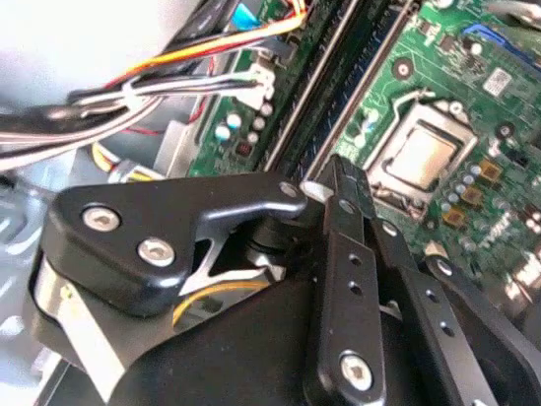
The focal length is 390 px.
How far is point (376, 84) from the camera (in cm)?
21.4
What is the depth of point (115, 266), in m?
0.068
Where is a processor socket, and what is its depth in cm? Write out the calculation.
Pixel: (424, 147)
Endpoints: (395, 208), (445, 101)
Span in pixels = sqrt((445 - 395)^2 + (208 - 101)^2) = 118 px
True span ≈ 7.3 cm
Depth = focal length * true span / span in pixels = 390 * 7.3 / 118 = 24.1 cm
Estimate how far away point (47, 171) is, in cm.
17.7
